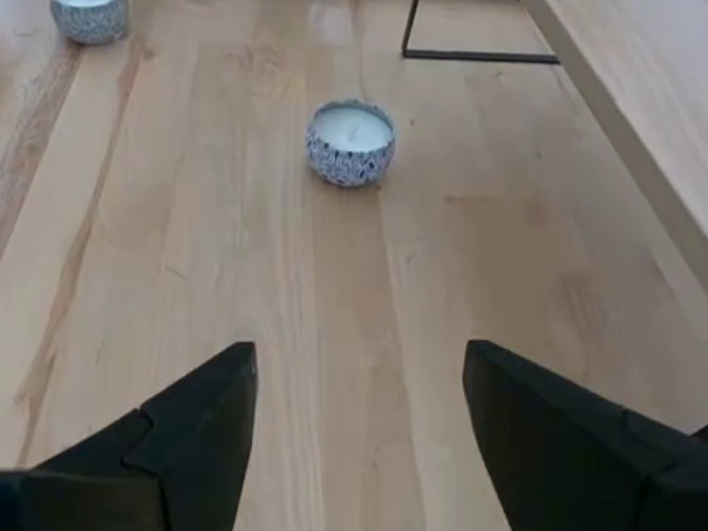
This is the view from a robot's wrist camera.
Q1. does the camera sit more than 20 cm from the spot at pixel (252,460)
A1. yes

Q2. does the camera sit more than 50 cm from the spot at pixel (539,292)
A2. no

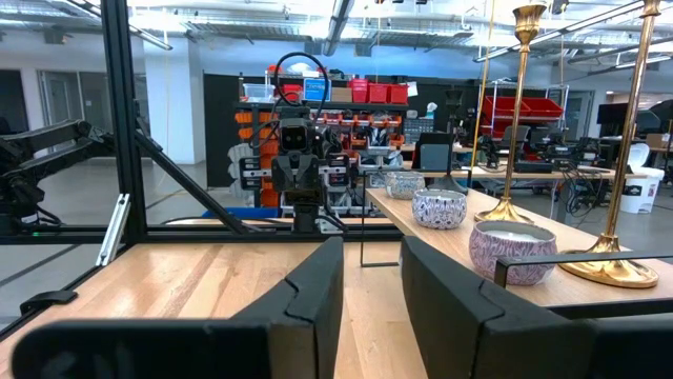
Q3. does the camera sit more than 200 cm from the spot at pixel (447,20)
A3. yes

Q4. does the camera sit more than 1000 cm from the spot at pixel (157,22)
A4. no

